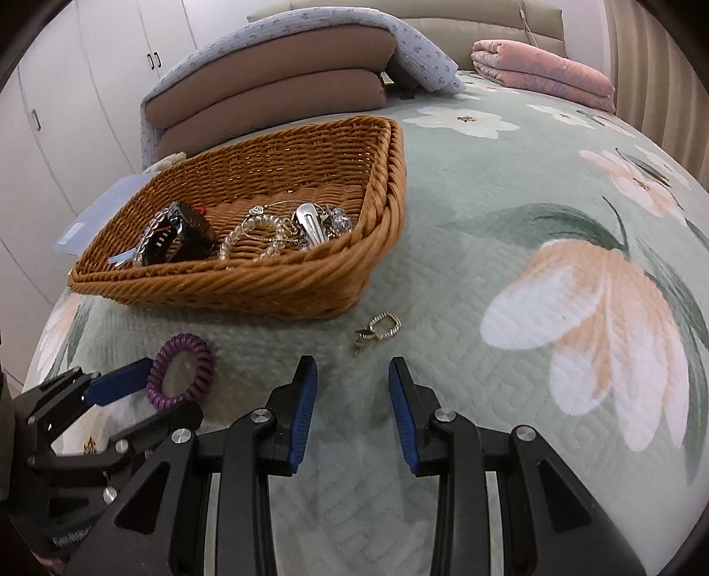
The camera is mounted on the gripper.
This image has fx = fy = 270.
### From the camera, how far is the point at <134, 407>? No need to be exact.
about 5 inches

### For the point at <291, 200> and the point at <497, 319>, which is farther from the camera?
the point at <291, 200>

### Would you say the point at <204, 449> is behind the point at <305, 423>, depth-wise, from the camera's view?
no

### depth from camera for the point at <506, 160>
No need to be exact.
about 10 inches

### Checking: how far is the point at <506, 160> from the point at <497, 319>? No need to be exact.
about 9 inches

